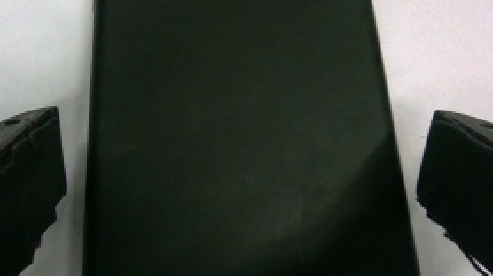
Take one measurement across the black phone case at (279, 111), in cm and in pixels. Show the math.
Actual span: about 7.6 cm
Edges: (93, 111), (389, 111)
Apparent span = 389 - 93 = 296 px
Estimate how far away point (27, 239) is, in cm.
7.3
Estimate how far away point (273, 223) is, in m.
0.083
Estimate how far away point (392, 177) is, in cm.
8.6
